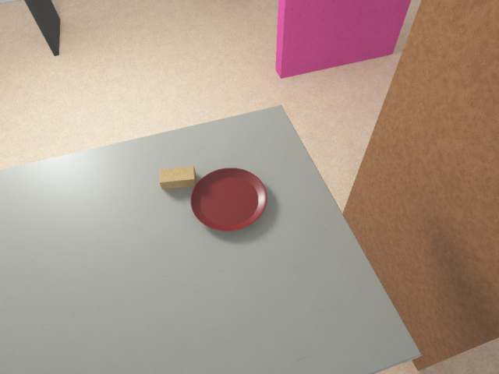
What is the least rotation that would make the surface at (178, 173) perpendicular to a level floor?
90 degrees
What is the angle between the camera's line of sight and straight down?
36 degrees
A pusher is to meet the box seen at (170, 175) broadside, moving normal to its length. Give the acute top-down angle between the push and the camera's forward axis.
6 degrees
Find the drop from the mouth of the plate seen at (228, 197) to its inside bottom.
0.4in
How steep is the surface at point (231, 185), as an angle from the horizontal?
0 degrees
